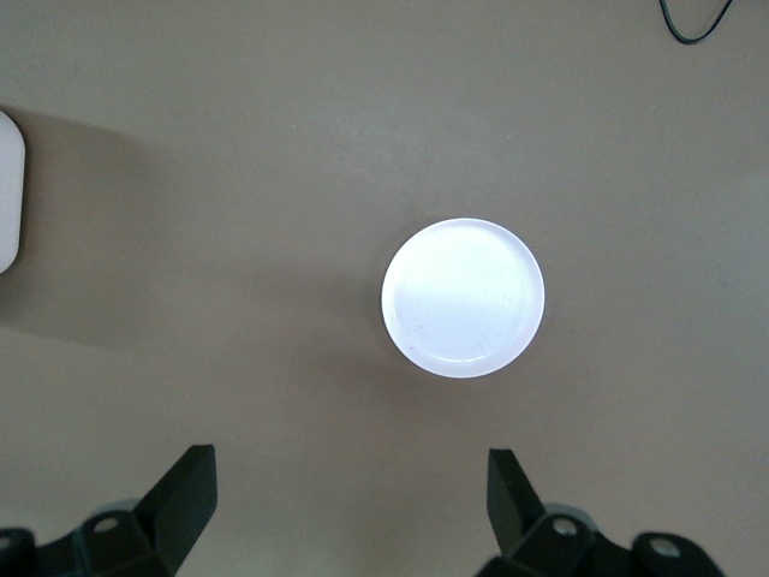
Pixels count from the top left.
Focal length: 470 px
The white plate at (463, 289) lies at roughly 21.1 inches from the camera.
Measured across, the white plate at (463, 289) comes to 7.2 inches.
